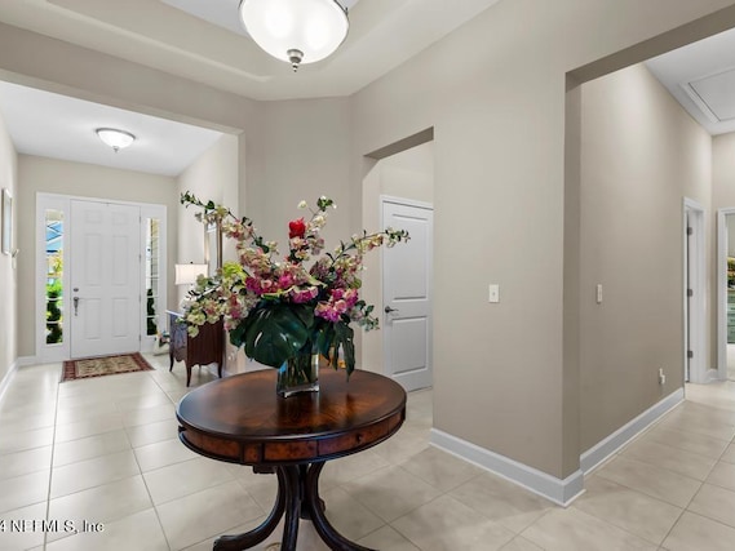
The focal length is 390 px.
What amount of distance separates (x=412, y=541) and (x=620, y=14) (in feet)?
8.87

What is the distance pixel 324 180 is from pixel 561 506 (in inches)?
120

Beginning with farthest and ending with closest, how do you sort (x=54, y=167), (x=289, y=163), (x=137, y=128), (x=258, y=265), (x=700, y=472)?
(x=54, y=167), (x=137, y=128), (x=289, y=163), (x=700, y=472), (x=258, y=265)

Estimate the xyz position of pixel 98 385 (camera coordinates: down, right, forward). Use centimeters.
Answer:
(124, -305, 439)

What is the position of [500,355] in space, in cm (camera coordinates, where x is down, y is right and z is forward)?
(50, 83, 239)

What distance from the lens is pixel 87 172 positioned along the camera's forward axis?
582 centimetres

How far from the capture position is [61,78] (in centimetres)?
271

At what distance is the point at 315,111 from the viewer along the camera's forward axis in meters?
3.67

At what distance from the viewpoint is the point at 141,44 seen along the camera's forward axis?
2.77 meters

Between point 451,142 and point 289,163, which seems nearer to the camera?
point 451,142

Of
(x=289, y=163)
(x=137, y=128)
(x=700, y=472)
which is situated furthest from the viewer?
(x=137, y=128)

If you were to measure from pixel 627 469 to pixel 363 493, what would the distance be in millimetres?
1719

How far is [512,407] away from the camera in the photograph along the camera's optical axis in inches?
91.7

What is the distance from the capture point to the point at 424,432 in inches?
120

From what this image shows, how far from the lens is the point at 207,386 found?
5.68 ft

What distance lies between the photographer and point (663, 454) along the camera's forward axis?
8.78 feet

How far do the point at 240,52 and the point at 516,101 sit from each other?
87.0 inches

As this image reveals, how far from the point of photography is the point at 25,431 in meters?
3.07

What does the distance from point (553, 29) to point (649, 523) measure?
8.65 ft

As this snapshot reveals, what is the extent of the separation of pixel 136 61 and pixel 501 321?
3.32 meters

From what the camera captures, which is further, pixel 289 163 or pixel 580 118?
pixel 289 163

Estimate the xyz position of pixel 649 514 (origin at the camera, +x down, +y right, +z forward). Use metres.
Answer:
(1.24, 1.46, 1.99)

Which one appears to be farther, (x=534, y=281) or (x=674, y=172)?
(x=674, y=172)
